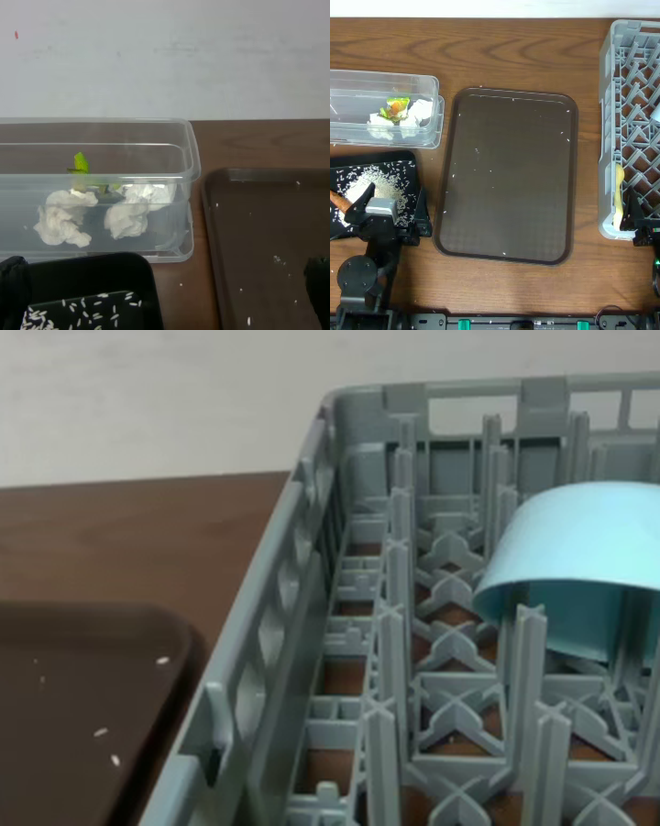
Prompt: Who's closer to the camera, the bowl near 628,575 or the point at 470,464?
(A) the point at 470,464
(B) the bowl near 628,575
Response: (B)

Prompt: What's the distance from my viewpoint to the point at 346,480?
(A) 47.7 cm
(B) 101.3 cm
(C) 215.0 cm
Response: (A)

Prompt: Say the depth of the point at 564,688.
(A) 13.9 cm
(B) 32.9 cm
(C) 21.4 cm
(D) 50.6 cm
Response: (B)

Prompt: farther from camera: the point at 50,519 or the point at 274,623?
(A) the point at 50,519
(B) the point at 274,623
Response: (A)

Prompt: From the point at 100,746, how far is the point at 346,480?
(A) 23.7 cm
(B) 15.9 cm
Response: (A)

Prompt: what depth is the point at 100,746 at
(A) 60.8 cm
(B) 34.3 cm
Response: (B)

Prompt: I want to know how far the point at 609,596 is from the camera.
(A) 31.9 cm
(B) 175.6 cm
(C) 56.3 cm
(D) 99.4 cm
Response: (A)

